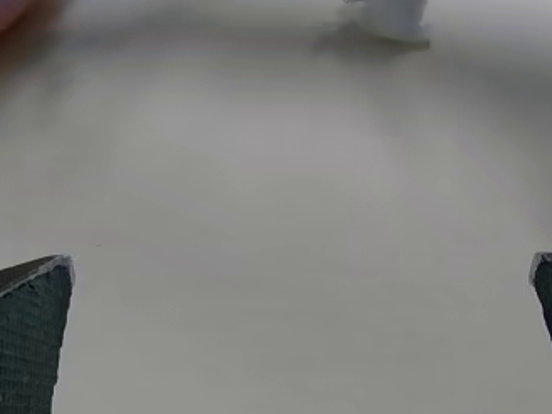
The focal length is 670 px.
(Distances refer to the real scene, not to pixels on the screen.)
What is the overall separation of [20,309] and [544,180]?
0.677 ft

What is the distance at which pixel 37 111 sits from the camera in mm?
288

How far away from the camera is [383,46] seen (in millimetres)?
313

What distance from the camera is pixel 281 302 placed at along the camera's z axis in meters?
0.204

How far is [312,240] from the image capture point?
22.3cm

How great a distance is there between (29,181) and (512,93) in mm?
201

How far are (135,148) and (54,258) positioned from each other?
0.178m

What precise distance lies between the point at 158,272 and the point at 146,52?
143 millimetres

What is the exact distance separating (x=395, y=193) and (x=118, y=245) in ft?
0.325

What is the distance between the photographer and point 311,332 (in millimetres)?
195

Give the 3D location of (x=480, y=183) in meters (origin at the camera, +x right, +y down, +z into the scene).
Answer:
(0.073, -0.008, 0.240)

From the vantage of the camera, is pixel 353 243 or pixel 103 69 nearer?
pixel 353 243

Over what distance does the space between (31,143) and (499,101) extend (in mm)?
195

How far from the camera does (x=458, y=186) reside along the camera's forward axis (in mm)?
240

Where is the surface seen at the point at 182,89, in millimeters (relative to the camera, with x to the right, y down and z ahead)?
(-42, -52, 294)

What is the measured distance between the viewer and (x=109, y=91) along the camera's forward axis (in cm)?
29.6

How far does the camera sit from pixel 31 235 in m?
0.232

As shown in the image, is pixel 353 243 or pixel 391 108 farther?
pixel 391 108

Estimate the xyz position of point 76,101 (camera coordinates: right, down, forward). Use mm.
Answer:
(-90, -47, 292)

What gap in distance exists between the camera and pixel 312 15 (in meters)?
0.337
